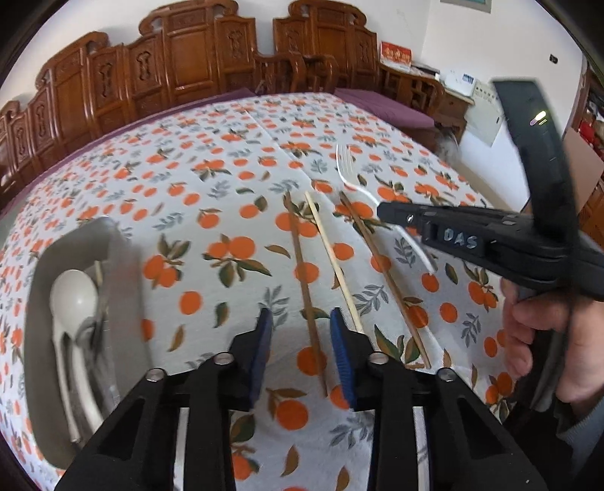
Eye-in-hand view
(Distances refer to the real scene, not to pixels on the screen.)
Please determine how far apart pixel (471, 148) and pixel (416, 266) are. No need to be exact. 172 centimeters
How far apart are pixel (261, 304) and pixel (395, 68) in real space, point to point? No need to be exact. 161 centimeters
Camera-to-pixel (444, 151) range? No need to be exact. 132 centimeters
Figure out whether pixel (395, 68) or pixel (261, 304) is nearer the camera. pixel (261, 304)
What's the camera depth reading for pixel (471, 148)? No need to be exact. 123 centimeters
